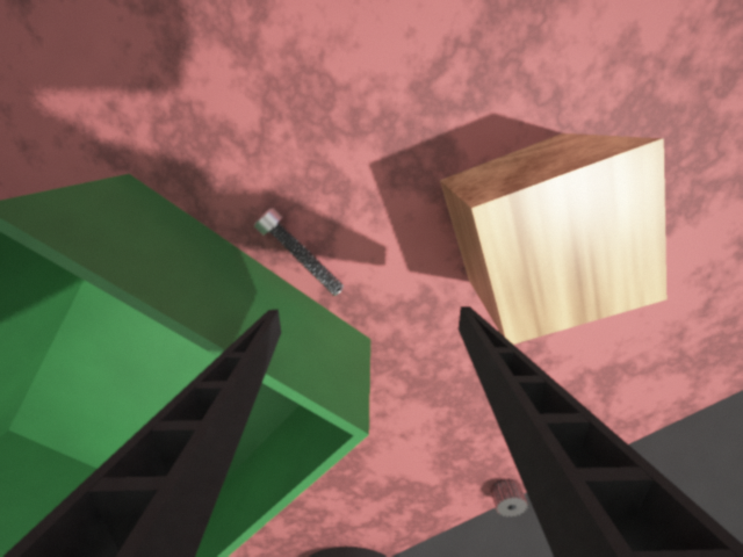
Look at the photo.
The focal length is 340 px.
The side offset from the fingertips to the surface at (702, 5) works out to 12.4 centimeters right.
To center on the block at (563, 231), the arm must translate right.
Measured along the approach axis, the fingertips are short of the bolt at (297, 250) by 4.2 centimeters.
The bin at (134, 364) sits 15.7 centimeters from the gripper's fingertips.
